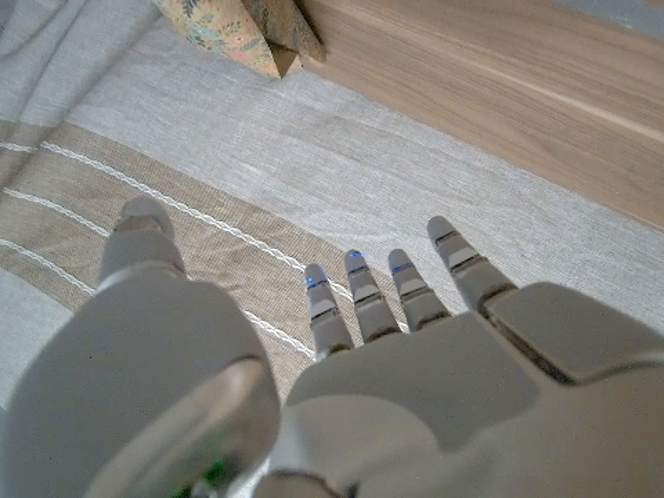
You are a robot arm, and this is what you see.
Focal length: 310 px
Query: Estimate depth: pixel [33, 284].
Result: 26.0 inches
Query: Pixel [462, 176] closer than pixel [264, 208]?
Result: yes
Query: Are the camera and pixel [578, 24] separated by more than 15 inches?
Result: no
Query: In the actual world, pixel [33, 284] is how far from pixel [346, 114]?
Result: 28.0 inches
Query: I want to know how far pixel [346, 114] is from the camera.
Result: 20.7 inches
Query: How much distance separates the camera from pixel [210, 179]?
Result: 22.6 inches
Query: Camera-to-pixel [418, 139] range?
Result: 19.3 inches
